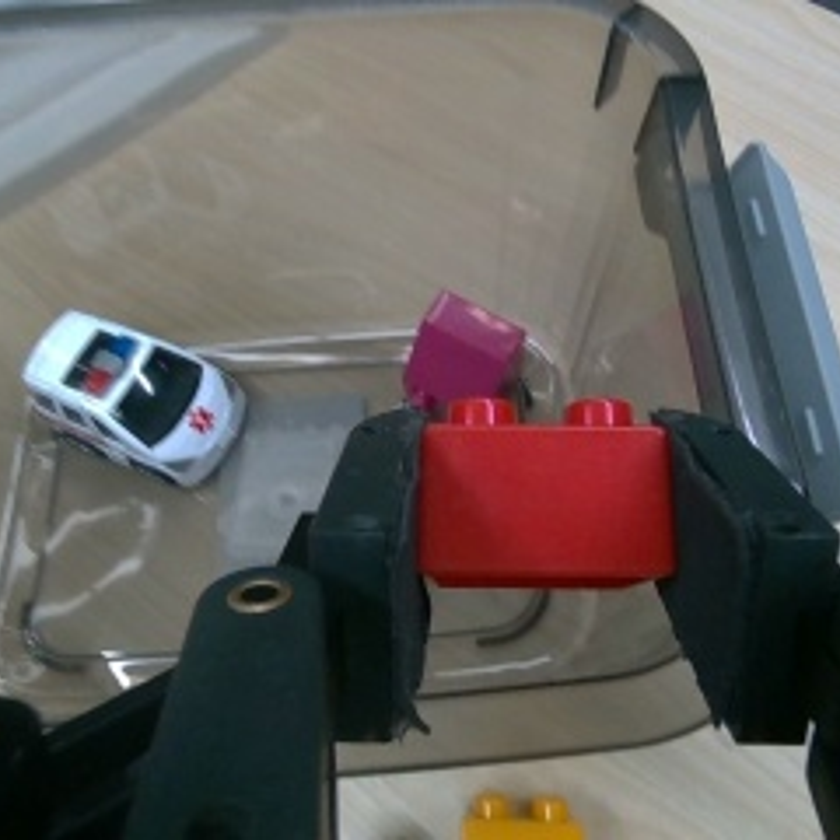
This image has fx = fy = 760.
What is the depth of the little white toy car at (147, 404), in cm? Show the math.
Real size ~ 6.6 cm
Edges: (32, 352), (229, 442)
Apparent size = sqrt((229 - 32)**2 + (442 - 352)**2) = 217 px
Distance from the camera = focal length * real size / apparent size = 760 * 6.6 / 217 = 23.1 cm
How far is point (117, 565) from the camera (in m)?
0.252
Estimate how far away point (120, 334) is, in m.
0.240
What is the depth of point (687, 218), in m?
0.148
